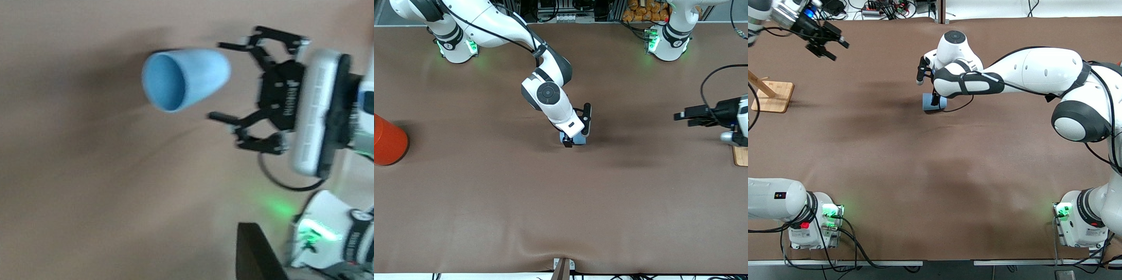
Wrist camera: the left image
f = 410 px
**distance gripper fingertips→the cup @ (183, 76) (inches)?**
About 15.0 inches.

